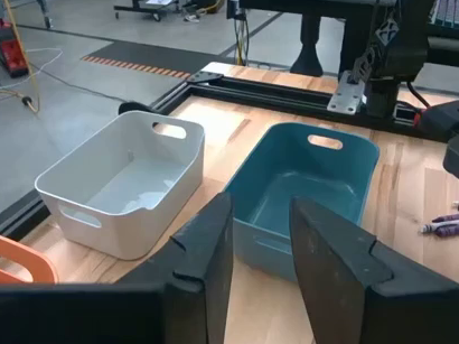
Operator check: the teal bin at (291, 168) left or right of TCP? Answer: Right
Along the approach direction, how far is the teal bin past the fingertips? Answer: 0.386 meters
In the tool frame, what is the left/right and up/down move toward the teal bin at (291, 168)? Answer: 0.078 meters to the right, 0.155 meters down
